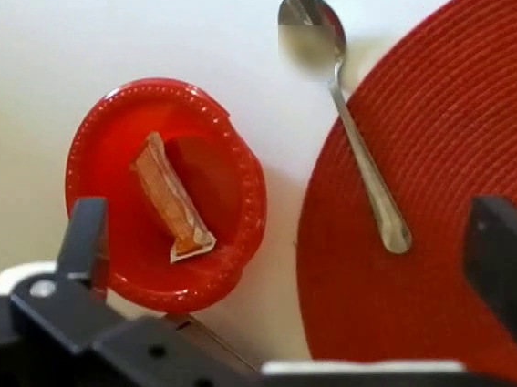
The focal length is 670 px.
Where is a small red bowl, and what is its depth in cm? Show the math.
Location: (159, 106)
Edges: (113, 91), (223, 297)
Size in the image = √((223 - 113)² + (297 - 91)²) = 234 px
True size ≈ 15.2 cm
Depth = focal length · true size / size in the image = 670 · 15.2 / 234 = 43.5 cm
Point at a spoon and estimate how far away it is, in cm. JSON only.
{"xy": [313, 37], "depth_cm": 40.9}
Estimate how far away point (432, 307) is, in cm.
38.1
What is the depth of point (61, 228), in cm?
53.5
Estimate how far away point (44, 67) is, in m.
0.53
